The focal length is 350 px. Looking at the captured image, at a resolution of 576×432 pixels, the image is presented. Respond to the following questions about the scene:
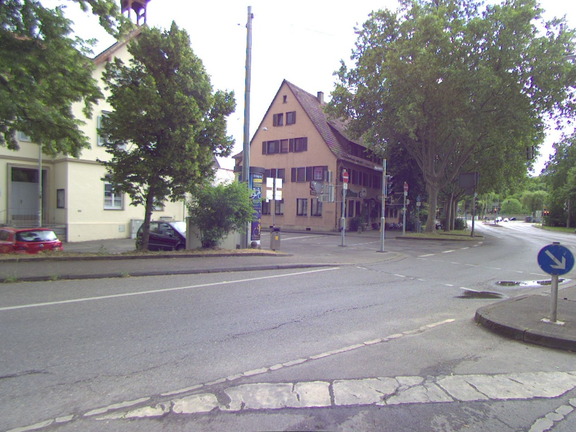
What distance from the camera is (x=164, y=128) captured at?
10.1 m

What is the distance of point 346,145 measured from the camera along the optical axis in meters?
42.1

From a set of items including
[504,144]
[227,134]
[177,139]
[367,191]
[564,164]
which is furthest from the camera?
[564,164]

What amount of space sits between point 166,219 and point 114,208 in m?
3.50

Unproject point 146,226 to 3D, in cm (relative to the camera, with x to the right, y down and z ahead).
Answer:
(-467, 33, 1185)

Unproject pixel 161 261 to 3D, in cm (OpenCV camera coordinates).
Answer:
(-332, 114, 942)

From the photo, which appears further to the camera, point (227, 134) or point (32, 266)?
point (227, 134)

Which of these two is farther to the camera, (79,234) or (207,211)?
(79,234)

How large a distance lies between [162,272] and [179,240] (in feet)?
24.1

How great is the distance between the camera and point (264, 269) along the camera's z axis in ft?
30.9

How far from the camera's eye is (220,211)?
39.8 feet

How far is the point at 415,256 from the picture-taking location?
13.7 meters

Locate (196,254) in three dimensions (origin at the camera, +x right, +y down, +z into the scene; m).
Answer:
(-2.79, 1.14, 10.92)

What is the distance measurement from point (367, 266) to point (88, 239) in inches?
685

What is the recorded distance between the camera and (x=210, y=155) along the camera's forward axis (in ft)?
47.3

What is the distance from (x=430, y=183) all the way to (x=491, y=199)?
59.2 metres

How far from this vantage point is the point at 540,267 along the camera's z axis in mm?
4846

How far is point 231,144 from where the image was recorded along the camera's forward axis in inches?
469

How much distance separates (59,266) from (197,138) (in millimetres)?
5414

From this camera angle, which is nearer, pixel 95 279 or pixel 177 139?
pixel 95 279

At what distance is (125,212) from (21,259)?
14.7 metres

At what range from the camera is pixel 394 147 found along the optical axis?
37.0 m

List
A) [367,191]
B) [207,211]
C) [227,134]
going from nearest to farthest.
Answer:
1. [227,134]
2. [207,211]
3. [367,191]
